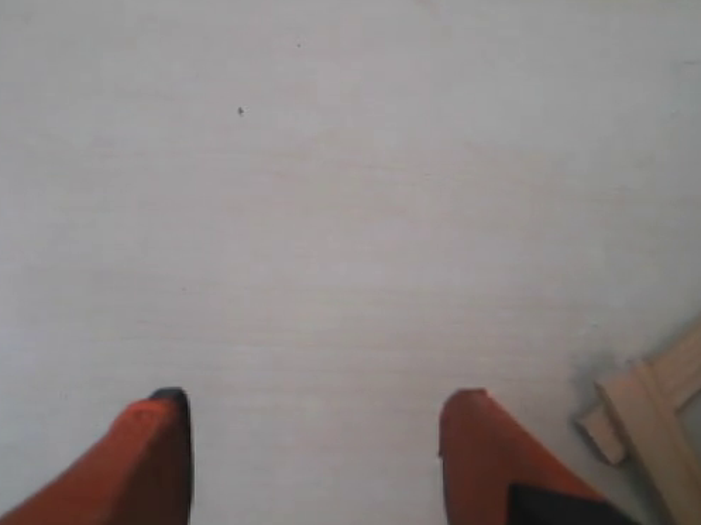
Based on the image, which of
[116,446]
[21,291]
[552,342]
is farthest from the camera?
[552,342]

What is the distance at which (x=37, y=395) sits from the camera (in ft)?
0.730

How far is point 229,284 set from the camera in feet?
0.778

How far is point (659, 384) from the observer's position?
0.829ft

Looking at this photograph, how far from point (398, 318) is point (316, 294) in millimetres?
30

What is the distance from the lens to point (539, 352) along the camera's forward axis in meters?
0.250

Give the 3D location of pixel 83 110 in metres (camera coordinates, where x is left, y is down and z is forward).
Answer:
(0.093, -0.053, 0.238)

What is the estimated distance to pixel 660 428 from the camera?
0.248 metres

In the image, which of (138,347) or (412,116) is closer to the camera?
(138,347)

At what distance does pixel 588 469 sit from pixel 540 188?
0.328ft

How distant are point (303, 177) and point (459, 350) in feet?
0.269

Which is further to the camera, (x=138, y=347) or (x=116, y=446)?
(x=138, y=347)

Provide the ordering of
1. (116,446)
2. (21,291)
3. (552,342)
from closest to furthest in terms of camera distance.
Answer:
1. (116,446)
2. (21,291)
3. (552,342)

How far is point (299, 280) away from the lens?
241 mm

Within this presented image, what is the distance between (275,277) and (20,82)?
11.1 cm

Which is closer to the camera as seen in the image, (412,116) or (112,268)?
(112,268)

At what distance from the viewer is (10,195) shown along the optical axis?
23.0 centimetres

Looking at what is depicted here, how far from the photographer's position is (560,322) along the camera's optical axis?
0.830ft

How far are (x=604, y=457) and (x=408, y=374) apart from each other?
0.074 m

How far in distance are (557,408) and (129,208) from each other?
0.539 ft

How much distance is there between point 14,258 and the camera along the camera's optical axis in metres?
0.227

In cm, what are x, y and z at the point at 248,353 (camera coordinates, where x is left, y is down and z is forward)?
(3.5, 3.1, 23.5)

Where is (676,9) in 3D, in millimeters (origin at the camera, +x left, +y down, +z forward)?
(-128, -100, 281)
